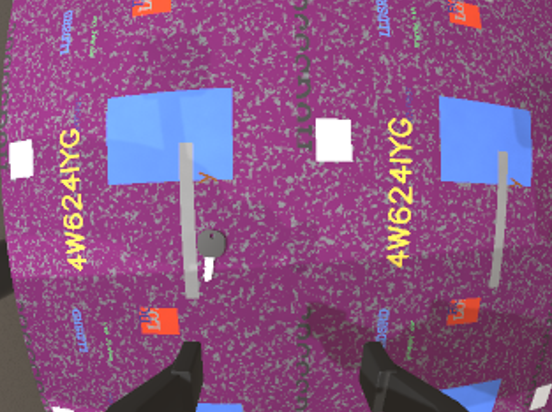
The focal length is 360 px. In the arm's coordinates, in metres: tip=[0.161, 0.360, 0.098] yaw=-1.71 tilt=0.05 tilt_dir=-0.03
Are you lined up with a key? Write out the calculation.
Key: at (210, 249)
Spot straight below the gripper: (276, 287)
Gap right in the image ≈ -0.050 m
Gap up in the image ≈ 0.030 m
Image right, in the arm's axes = (cos(yaw), sin(yaw)) = (cos(-1.71), sin(-1.71)) = (-0.139, -0.990)
Image up, in the arm's axes = (-sin(yaw), cos(yaw)) = (0.990, -0.139)
Move = gap right · image right + gap up · image up = -0.050 · (-0.139, -0.990) + 0.030 · (0.990, -0.139) = (0.037, 0.045) m
Target = tip + move = (0.161, 0.360) + (0.037, 0.045) = (0.198, 0.405) m
Length of the move = √(0.037² + 0.045²) = 0.058 m
Lined up (within 0.02 m)? 0.058 ≥ 0.02, so no
